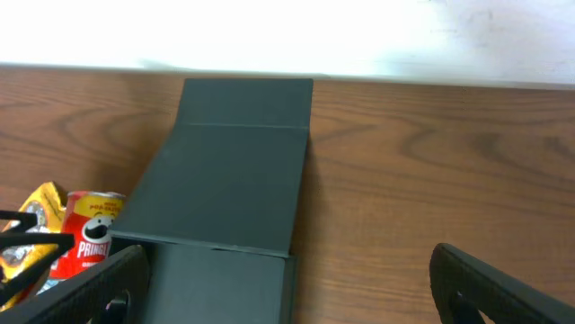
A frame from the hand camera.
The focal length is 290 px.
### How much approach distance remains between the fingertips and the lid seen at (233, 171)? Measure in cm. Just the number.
24.7

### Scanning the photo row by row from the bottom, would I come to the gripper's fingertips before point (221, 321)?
no

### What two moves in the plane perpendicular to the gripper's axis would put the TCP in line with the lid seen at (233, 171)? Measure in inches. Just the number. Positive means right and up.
-2.6, -3.5

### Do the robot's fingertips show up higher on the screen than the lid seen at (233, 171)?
no

